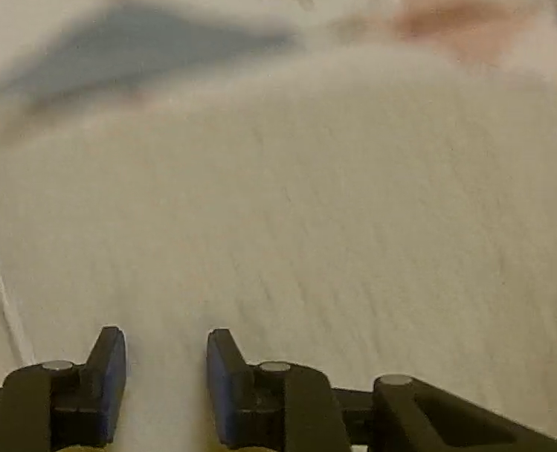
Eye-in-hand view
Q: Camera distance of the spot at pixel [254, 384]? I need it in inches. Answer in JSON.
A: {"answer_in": 4.5}
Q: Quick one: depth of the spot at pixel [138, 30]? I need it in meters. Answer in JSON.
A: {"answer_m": 0.296}
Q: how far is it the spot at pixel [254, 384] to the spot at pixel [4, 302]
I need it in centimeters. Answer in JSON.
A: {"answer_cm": 10.5}
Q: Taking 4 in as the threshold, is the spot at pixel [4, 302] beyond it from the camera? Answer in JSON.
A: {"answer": true}
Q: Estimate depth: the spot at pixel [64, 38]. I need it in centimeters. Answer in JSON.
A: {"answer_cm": 28.6}
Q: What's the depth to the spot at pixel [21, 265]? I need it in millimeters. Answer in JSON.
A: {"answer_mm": 178}
